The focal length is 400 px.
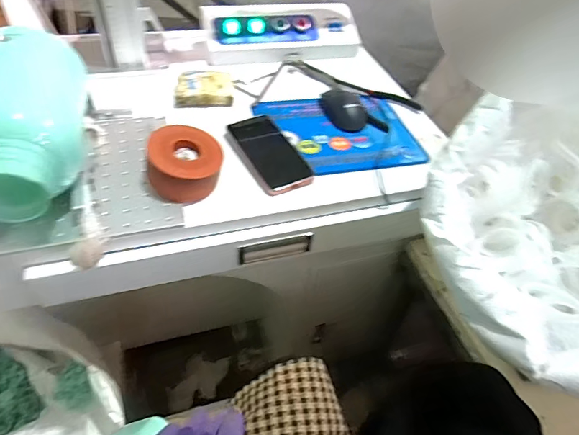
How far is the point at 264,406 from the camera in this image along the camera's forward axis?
454 mm

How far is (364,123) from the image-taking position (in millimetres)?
683

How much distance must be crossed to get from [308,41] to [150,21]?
306mm

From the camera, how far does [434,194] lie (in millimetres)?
460

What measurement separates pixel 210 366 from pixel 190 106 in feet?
2.164

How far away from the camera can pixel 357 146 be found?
64.8 cm

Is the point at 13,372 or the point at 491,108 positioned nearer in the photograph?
the point at 491,108

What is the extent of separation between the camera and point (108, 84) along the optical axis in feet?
2.259

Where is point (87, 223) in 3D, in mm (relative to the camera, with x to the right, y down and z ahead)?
(-230, 7, 460)

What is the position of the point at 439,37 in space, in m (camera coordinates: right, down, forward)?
(0.394, -0.474, 1.066)

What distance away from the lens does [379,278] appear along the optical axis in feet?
2.415

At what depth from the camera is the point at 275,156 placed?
23.58 inches

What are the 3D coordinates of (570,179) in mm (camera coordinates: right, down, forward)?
(347, -47, 500)

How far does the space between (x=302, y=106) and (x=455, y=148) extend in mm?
308

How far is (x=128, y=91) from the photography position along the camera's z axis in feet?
2.260

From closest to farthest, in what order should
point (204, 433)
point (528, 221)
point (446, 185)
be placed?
1. point (204, 433)
2. point (446, 185)
3. point (528, 221)

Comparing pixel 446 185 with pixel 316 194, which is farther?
pixel 316 194

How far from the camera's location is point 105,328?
995 mm

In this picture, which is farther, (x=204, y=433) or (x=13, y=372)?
(x=13, y=372)

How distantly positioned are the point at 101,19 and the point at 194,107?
21.4 cm

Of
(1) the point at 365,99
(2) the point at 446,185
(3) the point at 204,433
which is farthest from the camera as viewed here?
(1) the point at 365,99

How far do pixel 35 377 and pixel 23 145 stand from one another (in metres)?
0.600

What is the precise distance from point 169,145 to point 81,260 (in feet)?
0.576
